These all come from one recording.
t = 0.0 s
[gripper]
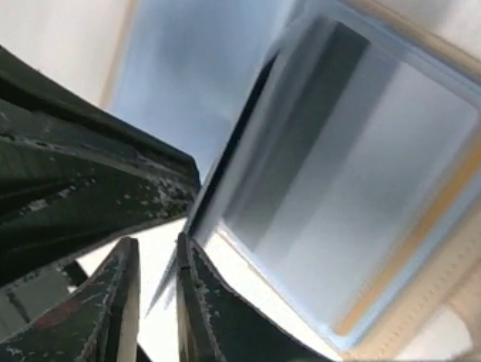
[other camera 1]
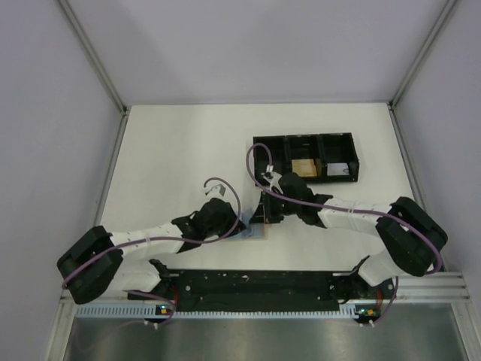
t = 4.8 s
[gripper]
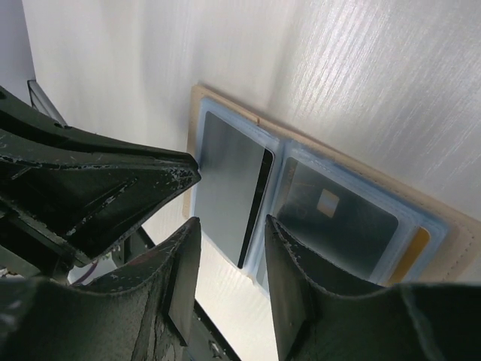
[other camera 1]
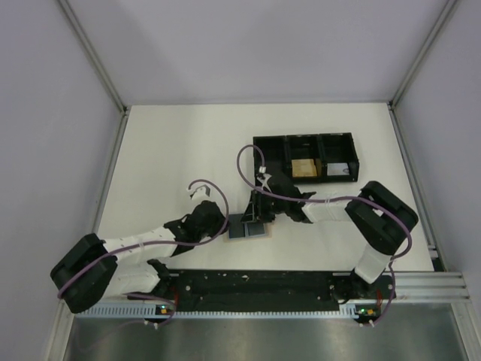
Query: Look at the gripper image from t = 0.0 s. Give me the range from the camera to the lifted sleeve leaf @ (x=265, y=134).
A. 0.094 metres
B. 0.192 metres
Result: B.
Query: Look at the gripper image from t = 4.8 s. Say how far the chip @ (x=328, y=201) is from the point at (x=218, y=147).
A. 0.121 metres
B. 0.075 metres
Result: B.
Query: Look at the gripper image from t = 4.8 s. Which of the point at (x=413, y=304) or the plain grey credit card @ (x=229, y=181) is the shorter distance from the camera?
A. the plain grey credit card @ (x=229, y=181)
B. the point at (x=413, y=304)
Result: B.
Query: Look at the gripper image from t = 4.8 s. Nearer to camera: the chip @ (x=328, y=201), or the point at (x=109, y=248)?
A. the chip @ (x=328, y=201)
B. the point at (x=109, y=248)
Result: A.
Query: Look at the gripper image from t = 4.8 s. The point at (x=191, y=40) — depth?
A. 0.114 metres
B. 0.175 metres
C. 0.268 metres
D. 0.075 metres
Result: B.
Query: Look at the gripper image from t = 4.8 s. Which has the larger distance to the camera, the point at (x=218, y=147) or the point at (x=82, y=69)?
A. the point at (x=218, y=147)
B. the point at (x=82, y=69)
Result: B.
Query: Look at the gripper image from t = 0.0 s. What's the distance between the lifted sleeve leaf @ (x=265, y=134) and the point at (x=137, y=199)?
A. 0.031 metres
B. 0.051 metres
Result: B.
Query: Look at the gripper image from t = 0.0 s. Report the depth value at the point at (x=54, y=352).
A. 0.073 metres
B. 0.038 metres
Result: A.
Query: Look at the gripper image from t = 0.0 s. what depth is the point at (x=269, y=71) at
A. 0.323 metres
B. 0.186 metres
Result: B.
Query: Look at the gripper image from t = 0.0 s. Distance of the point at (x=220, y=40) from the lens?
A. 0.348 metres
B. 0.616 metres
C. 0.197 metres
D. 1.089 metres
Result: C.
